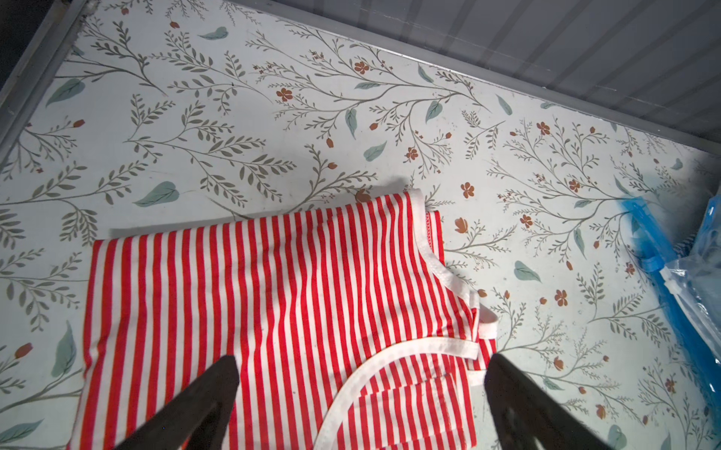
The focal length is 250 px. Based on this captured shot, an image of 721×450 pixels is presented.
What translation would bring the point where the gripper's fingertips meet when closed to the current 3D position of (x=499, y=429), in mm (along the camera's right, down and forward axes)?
(48, 16, -8)

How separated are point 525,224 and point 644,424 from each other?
0.209 meters

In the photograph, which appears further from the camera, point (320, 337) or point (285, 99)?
point (285, 99)

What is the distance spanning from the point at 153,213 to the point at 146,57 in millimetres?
144

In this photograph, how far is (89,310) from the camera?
17.4cm

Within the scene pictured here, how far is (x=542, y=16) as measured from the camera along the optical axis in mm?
286

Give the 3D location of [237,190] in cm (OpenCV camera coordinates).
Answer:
(-10.9, -2.8, 22.4)

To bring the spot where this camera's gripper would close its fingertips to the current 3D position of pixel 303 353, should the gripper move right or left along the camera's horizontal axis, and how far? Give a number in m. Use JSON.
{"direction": "left", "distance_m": 0.044}

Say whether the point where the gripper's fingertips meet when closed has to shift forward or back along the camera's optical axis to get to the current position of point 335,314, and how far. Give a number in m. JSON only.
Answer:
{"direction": "forward", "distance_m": 0.110}

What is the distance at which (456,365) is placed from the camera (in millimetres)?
214

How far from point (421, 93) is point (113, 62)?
301 millimetres

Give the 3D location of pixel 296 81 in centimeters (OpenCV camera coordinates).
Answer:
(-6.6, -13.9, 26.2)

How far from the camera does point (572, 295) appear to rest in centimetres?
26.5

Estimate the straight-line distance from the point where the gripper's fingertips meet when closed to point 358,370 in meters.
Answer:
0.117

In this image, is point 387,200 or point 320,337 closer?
point 320,337

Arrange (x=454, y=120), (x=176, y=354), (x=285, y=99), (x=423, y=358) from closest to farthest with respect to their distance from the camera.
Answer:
(x=176, y=354) → (x=423, y=358) → (x=285, y=99) → (x=454, y=120)

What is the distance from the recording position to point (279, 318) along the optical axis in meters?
0.197

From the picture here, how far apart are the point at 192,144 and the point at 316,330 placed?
0.614ft

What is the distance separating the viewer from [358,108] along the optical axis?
0.883 ft

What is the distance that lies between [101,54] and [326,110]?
0.672 feet

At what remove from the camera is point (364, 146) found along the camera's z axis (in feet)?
0.852

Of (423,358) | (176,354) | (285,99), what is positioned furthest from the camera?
(285,99)

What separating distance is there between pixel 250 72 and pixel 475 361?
329 millimetres

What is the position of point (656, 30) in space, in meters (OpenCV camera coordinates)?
(0.331, -0.204, 0.282)

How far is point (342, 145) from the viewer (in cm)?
25.5

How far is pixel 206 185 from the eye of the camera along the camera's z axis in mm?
220
